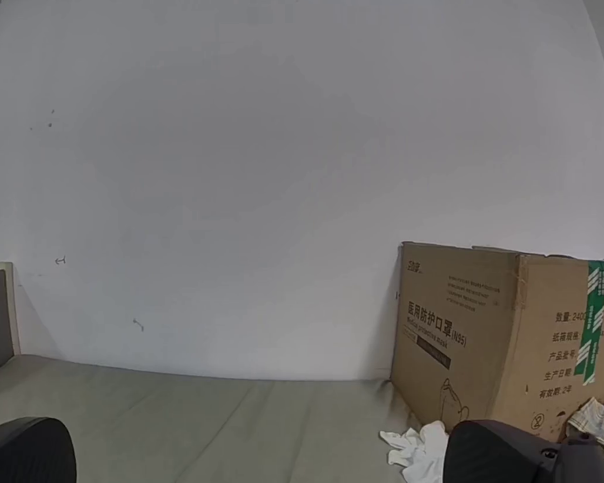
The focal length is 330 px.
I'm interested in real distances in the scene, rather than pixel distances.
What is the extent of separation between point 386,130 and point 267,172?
452mm

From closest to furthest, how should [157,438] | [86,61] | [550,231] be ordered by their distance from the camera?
1. [157,438]
2. [86,61]
3. [550,231]

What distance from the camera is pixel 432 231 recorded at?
3.823 ft

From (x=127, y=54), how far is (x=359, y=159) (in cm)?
97.1

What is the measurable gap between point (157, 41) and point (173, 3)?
19.8 cm

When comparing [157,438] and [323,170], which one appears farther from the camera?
[323,170]

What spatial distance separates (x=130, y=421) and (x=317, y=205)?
2.877 ft

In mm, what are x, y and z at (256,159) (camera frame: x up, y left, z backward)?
(279, 149, -1105)

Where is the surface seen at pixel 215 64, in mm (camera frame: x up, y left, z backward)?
(648, 295, -1085)

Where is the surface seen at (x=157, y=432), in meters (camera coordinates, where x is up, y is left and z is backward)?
(-0.472, 0.350, -0.683)

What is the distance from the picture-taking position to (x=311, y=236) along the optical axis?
3.697 feet

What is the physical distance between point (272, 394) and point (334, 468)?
1.296 ft

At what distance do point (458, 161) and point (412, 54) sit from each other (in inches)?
17.45

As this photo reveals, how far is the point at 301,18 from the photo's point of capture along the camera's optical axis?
43.68 inches

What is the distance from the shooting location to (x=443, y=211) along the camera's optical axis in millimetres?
1166

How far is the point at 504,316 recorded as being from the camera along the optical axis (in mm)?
570

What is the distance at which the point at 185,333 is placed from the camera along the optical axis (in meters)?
1.091

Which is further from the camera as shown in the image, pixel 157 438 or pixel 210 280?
pixel 210 280

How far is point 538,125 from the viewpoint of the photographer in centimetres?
119.6

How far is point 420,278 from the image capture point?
0.982m

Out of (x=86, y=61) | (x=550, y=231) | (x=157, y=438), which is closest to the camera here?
(x=157, y=438)

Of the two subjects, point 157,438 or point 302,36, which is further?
point 302,36

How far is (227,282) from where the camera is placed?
110.4 cm
